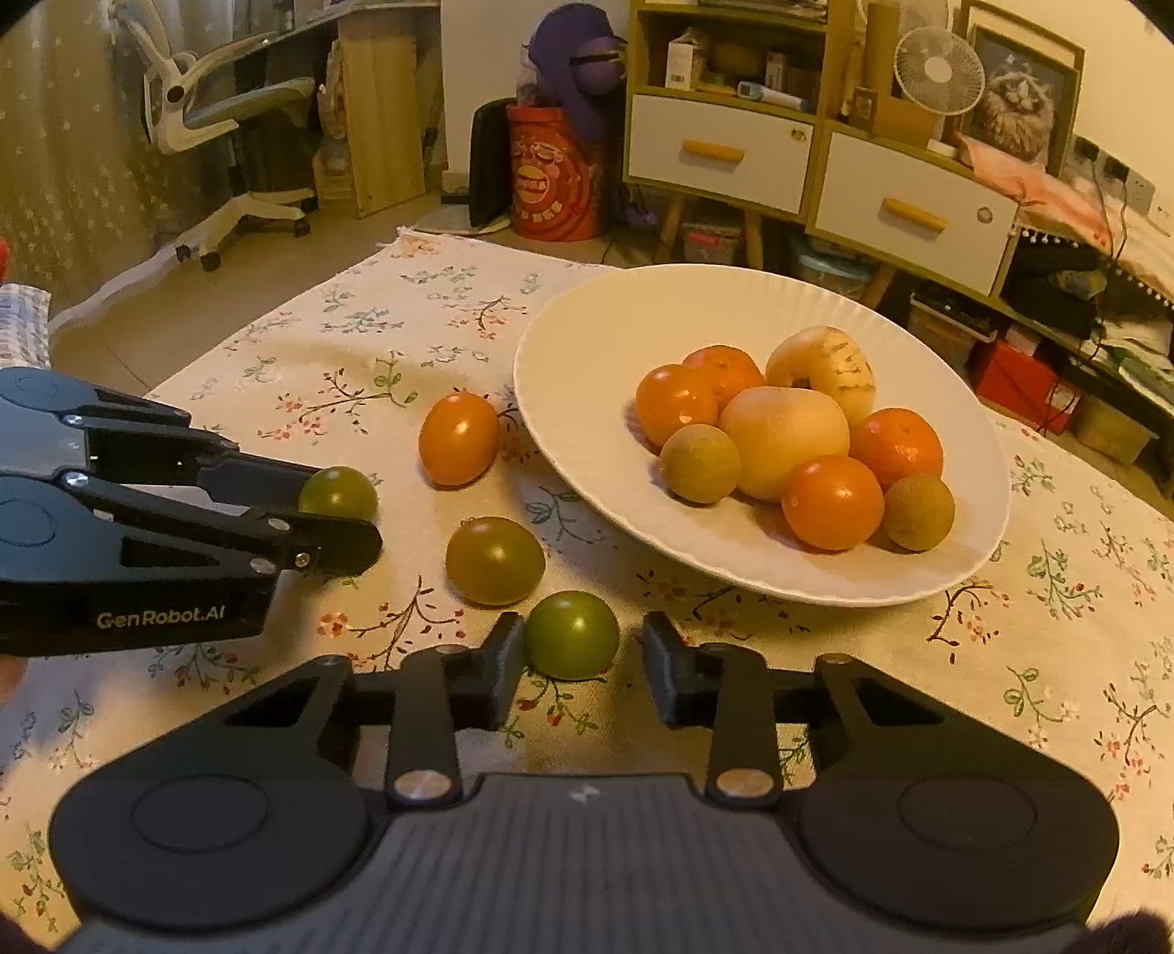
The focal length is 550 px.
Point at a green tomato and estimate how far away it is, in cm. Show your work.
Location: (572, 630)
Edges: (571, 591), (571, 680)
Apparent size = 680 - 591 = 89 px
True size ≈ 2.6 cm
Distance = focal length × true size / apparent size = 550 × 2.6 / 89 = 16.1 cm
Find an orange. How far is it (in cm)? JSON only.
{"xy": [833, 501], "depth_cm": 15.2}
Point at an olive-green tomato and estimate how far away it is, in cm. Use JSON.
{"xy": [336, 492], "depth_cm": 17.2}
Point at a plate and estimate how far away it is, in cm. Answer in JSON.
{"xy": [580, 362], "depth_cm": 22.1}
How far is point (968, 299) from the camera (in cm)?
79.0
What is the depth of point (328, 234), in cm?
136.8
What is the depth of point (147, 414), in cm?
14.3
